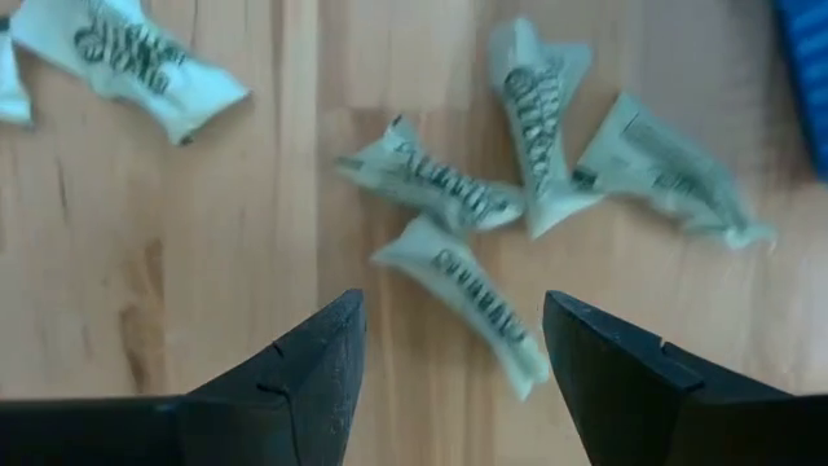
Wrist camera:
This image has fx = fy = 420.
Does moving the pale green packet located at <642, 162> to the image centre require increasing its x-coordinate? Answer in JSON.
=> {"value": "no"}
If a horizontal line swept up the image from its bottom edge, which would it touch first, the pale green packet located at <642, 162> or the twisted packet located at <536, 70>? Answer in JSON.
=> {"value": "the pale green packet"}
